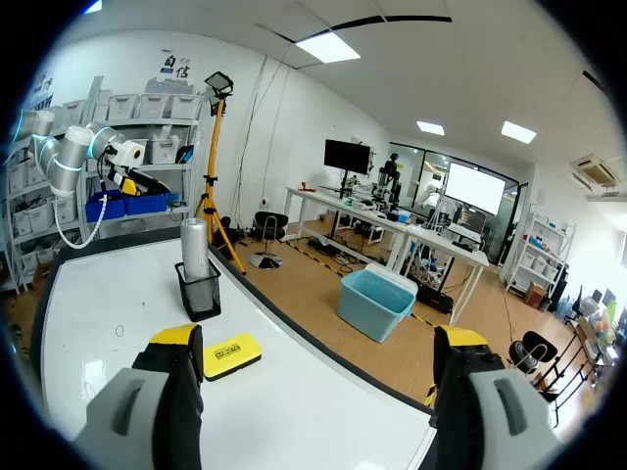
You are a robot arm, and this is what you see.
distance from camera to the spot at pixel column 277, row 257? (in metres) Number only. 2.32
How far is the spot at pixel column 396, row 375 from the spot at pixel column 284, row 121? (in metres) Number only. 3.30
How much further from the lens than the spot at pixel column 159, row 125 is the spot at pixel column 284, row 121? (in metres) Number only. 1.54
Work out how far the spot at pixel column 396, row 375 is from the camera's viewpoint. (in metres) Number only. 1.08
